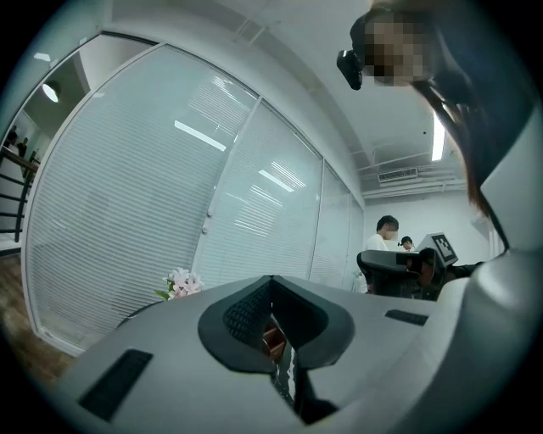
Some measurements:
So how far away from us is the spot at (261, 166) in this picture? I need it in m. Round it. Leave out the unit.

0.9

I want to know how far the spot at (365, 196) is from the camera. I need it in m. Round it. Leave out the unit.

2.7

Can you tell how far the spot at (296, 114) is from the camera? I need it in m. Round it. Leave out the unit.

1.3

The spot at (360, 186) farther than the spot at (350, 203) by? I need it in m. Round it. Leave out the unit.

0.5

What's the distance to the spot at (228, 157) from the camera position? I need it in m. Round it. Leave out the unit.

0.8

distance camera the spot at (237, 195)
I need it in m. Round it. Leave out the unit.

0.8

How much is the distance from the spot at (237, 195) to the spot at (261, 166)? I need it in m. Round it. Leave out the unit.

0.3

